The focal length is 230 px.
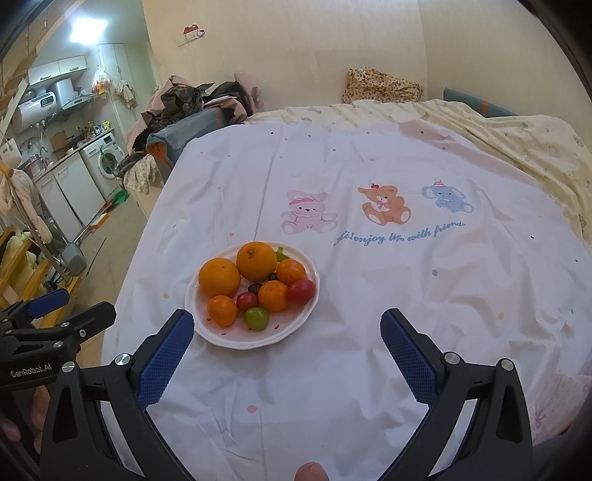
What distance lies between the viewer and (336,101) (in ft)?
4.619

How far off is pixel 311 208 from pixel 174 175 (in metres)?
0.364

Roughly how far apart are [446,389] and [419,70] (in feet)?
6.564

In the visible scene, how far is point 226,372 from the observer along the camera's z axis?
9.52 inches

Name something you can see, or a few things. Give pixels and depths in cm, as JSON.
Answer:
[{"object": "printed teddy bears", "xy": [384, 209], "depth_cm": 42.3}]

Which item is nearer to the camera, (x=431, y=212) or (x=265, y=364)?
(x=265, y=364)

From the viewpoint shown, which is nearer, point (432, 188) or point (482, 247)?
point (482, 247)

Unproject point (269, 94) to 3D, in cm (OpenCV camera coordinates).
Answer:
(-11.9, -104.6, 132.5)

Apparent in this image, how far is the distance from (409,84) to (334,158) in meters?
1.366

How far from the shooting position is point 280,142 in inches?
27.27

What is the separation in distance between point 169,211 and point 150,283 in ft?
0.677

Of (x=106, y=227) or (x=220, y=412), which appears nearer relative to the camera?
(x=220, y=412)

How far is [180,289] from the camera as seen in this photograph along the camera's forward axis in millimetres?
337

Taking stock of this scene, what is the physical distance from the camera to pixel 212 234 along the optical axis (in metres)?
0.438

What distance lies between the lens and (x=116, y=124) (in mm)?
1982

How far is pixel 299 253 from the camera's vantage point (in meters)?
0.355

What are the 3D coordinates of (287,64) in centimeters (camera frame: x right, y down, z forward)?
(0.4, -124.5, 120.2)

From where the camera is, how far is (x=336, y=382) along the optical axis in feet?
0.698
